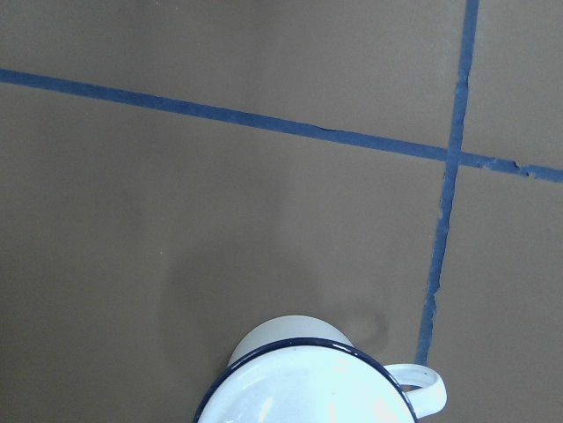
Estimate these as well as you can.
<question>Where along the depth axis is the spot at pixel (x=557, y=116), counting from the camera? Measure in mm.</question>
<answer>About 304 mm.</answer>
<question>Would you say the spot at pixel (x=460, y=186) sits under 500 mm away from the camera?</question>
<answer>Yep.</answer>
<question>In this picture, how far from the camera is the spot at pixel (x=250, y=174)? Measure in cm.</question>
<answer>About 29.8 cm.</answer>
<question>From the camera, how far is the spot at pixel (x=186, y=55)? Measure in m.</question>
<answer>About 0.302 m.</answer>
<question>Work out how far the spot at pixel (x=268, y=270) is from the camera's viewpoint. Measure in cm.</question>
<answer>About 29.4 cm.</answer>
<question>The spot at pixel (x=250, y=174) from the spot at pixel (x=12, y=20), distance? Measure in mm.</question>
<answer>About 212 mm.</answer>
